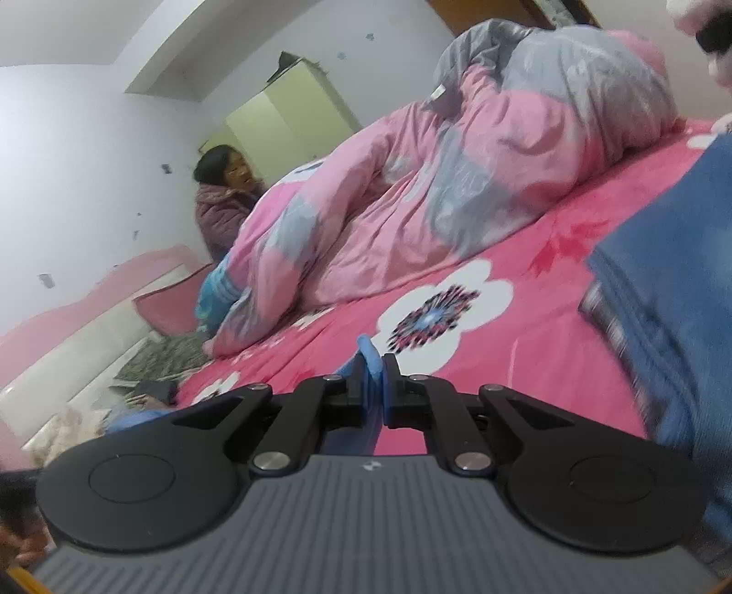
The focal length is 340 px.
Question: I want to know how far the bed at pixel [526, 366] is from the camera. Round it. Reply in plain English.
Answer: From where the picture was taken, the bed at pixel [526, 366] is about 10 inches away.

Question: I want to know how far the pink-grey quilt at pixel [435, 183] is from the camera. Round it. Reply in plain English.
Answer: From where the picture was taken, the pink-grey quilt at pixel [435, 183] is about 26 inches away.

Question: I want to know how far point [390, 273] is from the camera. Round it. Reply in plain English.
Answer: From where the picture was taken, point [390, 273] is about 25 inches away.

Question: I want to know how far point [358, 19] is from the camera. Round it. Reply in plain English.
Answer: From where the picture was taken, point [358, 19] is about 83 inches away.

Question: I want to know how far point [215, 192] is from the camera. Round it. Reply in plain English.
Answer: From where the picture was taken, point [215, 192] is about 46 inches away.

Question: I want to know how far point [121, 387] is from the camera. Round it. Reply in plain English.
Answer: From where the picture was taken, point [121, 387] is about 39 inches away.

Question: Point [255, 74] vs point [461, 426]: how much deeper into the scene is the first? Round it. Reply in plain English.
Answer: How much farther point [255, 74] is than point [461, 426] from the camera: 93 inches.

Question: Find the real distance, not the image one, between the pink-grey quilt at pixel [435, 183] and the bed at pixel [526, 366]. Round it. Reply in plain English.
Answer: The bed at pixel [526, 366] lies at a distance from the pink-grey quilt at pixel [435, 183] of about 19 inches.

